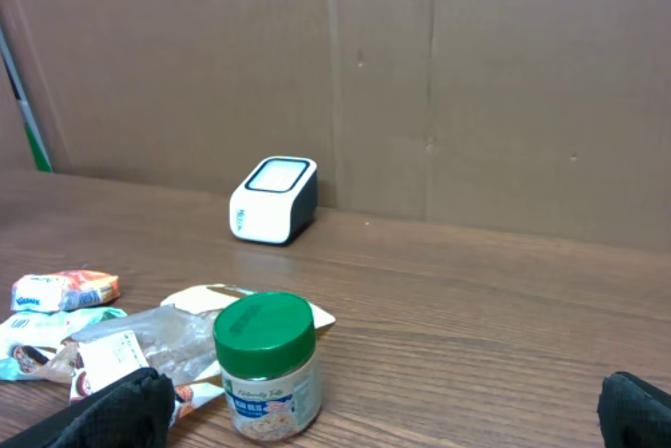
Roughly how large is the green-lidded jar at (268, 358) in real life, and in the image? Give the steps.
Real size ≈ 10.2 cm
Edge pixels: (257, 293), (282, 438)
Size in pixels = sqrt((282 - 257)^2 + (438 - 293)^2) = 147 px
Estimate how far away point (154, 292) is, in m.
0.476
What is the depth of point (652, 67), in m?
0.491
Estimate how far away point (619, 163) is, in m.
0.543
